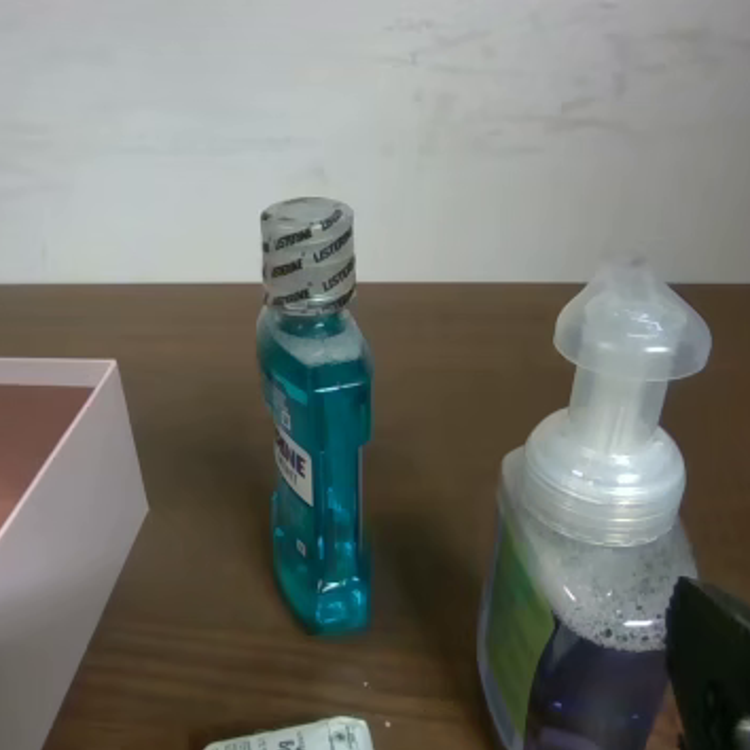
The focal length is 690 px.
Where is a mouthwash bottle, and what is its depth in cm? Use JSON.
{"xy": [312, 342], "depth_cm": 23.1}
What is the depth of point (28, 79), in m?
0.57
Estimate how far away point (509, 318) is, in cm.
54.6
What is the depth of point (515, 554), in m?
0.20
